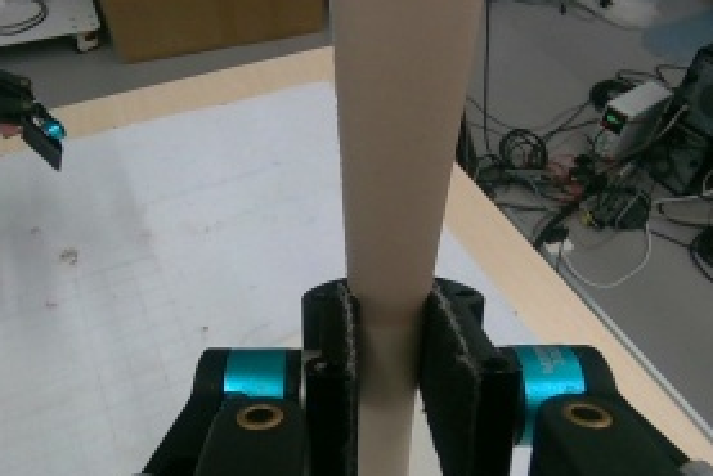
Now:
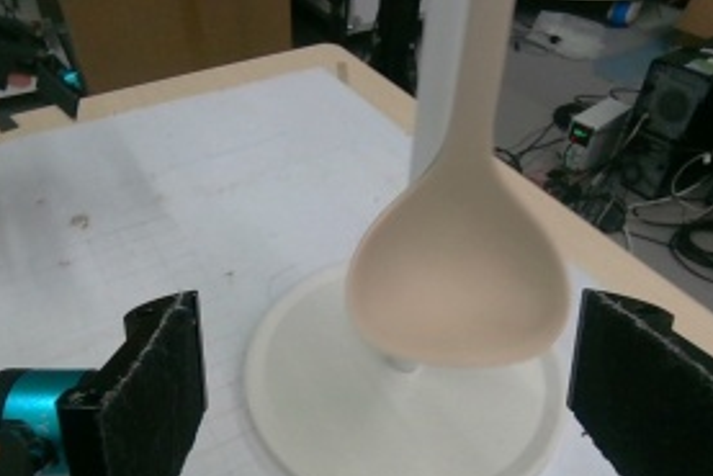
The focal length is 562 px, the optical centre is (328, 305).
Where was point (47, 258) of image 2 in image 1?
[36, 297]
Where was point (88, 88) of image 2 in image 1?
[112, 36]
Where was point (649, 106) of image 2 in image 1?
[690, 98]
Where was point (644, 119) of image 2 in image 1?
[683, 111]
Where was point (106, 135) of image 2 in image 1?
[104, 153]
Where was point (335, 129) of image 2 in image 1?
[330, 162]
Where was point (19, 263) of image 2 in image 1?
[9, 301]
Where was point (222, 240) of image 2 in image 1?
[202, 289]
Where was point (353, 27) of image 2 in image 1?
out of view
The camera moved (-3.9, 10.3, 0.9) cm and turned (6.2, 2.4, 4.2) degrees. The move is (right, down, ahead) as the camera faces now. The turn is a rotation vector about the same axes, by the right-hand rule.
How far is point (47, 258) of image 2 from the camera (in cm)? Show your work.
In image 1: (36, 297)
Lens distortion: small
Without the rotation = (36, 297) rotated by (-6.2, -2.4, -4.2) degrees = (6, 381)
Disparity in y = 381 - 258 = 123 px
Pixels from centre = 381 - 305 = 76 px
Depth = (focal length · move down - pixels from centre · move ahead) / disparity = (562 · 10.3 - 76 · 0.9) / 123 = (5788.6 - 68.4) / 123 = 5720.2 / 123 = 46.5 cm
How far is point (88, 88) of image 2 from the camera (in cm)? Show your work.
In image 1: (112, 36)
Lens distortion: small
Without the rotation = (112, 36) rotated by (-6.2, -2.4, -4.2) degrees = (78, 120)
Disparity in y = 120 - 88 = 32 px
Pixels from centre = 120 - 305 = -185 px
Depth = (focal length · move down - pixels from centre · move ahead) / disparity = (562 · 10.3 - (-185) · 0.9) / 32 = (5788.6 - (-166.5)) / 32 = 5955.1 / 32 = 186.1 cm
